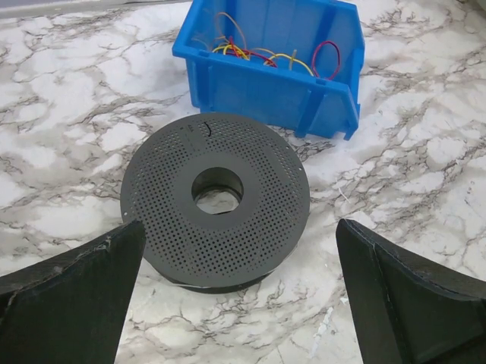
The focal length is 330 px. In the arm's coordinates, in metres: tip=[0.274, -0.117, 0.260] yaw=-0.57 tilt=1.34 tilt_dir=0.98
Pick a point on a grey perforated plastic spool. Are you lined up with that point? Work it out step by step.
Grey perforated plastic spool: at (213, 151)
Spot straight below the gripper: (227, 302)
Offset right in the picture: about -0.023 m
Offset up in the picture: about 0.151 m
Picture right, in the arm's axes = (cos(yaw), sin(yaw)) = (cos(-0.57), sin(-0.57)) = (0.842, -0.540)
Picture up, in the arm's axes = (-sin(yaw), cos(yaw)) = (0.540, 0.842)
Move = offset right * picture right + offset up * picture up = -0.023 * (0.842, -0.540) + 0.151 * (0.540, 0.842) = (0.062, 0.140) m
Target = tip + move = (0.274, -0.117) + (0.062, 0.140) = (0.336, 0.023) m
Length of the move = sqrt(0.062^2 + 0.140^2) = 0.153 m
Lined up (within 0.02 m)? 0.153 >= 0.02, so no
